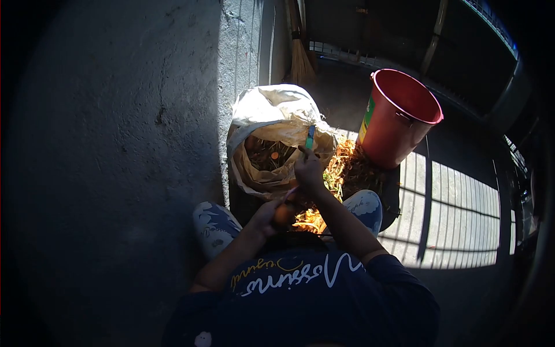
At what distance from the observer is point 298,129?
0.61 m

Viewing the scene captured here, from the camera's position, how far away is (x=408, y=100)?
81.9 centimetres

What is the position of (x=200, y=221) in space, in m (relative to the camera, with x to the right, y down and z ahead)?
(-0.230, 0.142, 0.508)

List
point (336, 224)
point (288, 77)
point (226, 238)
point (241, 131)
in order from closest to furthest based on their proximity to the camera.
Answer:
point (336, 224)
point (226, 238)
point (241, 131)
point (288, 77)

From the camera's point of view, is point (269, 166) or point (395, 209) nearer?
point (269, 166)

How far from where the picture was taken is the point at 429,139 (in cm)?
108.9

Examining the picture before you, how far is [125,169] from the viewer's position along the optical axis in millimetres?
326

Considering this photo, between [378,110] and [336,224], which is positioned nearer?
[336,224]

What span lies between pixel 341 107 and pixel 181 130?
51.14 inches

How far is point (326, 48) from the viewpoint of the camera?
5.296 ft

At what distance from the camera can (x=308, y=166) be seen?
1.318ft

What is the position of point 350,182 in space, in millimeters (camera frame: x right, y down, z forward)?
(462, 36, 1020)

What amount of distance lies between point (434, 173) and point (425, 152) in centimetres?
19.1

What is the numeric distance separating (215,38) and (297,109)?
0.46m

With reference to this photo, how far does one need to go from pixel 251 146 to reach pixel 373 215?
61.6 cm

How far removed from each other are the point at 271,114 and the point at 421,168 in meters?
1.16

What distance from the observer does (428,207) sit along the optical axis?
87.9cm

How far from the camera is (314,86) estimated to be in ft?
4.89

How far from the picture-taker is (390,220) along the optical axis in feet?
2.94

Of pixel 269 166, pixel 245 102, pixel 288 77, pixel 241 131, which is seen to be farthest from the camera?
pixel 288 77

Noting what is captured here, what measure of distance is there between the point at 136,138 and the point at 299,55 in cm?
154.2

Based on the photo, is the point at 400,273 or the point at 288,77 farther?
the point at 288,77

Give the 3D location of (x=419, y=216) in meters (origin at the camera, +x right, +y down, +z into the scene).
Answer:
(0.951, 0.264, 0.863)
